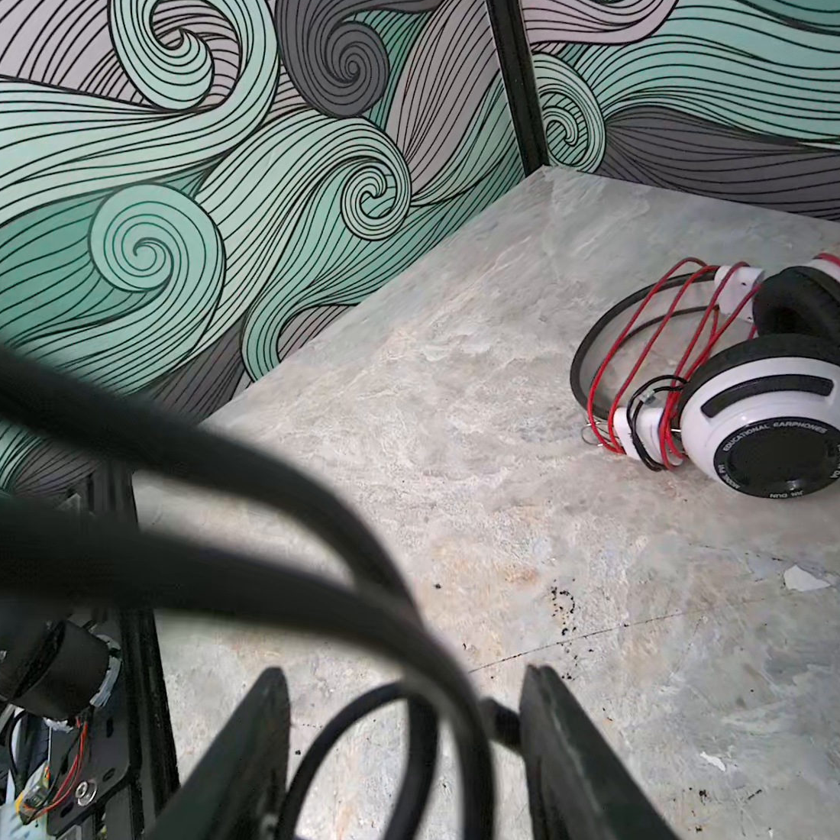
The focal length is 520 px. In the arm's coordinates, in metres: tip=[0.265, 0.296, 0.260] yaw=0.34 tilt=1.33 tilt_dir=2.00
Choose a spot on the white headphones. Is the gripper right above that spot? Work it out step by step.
White headphones: pixel (767, 411)
Where the gripper would land: (397, 693)
Offset right in the picture ≈ 0.162 m
Offset up in the picture ≈ 0.173 m
Picture right, in the arm's axes = (cos(yaw), sin(yaw)) = (cos(0.34), sin(0.34)) = (0.943, 0.333)
Picture up, in the arm's axes = (-sin(yaw), cos(yaw)) = (-0.333, 0.943)
Move = offset right × picture right + offset up × picture up = 0.162 × (0.943, 0.333) + 0.173 × (-0.333, 0.943) = (0.095, 0.217) m
New position = tip + move = (0.265, 0.296) + (0.095, 0.217) = (0.360, 0.513) m
Distance to move = √(0.095² + 0.217²) = 0.237 m
Lined up (within 0.02 m)? 0.237 ≥ 0.02, so no
